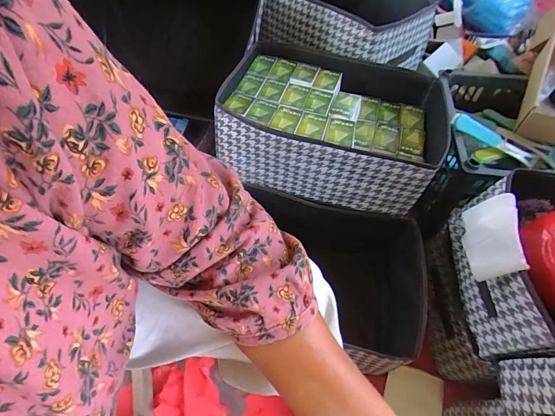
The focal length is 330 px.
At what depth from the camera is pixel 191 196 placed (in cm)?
22.1

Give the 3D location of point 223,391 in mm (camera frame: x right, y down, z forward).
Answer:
(-108, 366, 657)

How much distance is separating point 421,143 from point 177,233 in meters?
0.619

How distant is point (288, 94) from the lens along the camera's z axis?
714 mm

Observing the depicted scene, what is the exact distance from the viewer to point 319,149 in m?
0.576

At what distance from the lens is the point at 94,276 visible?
204mm

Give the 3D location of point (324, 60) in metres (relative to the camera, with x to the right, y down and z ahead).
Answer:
(0.111, -0.345, 0.771)

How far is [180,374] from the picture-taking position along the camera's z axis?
0.678 metres

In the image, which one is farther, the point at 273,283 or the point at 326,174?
the point at 326,174

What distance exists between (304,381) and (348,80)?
716mm

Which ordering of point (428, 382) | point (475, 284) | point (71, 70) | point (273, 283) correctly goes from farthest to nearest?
point (428, 382) > point (475, 284) > point (273, 283) > point (71, 70)

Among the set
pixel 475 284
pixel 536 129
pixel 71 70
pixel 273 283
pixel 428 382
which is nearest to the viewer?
pixel 71 70

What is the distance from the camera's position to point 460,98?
90.6 centimetres

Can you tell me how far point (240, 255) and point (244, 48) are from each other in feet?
2.144

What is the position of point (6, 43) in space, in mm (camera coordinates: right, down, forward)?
(-96, -58, 117)

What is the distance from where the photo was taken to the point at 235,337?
0.846 feet

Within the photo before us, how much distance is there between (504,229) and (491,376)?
10.53 inches

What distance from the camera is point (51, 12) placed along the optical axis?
0.134m

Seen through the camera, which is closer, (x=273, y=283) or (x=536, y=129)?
(x=273, y=283)

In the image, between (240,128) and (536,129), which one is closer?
(240,128)

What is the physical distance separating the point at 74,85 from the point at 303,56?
2.350ft

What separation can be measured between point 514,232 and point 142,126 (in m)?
0.517

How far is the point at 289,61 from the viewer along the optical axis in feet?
2.559
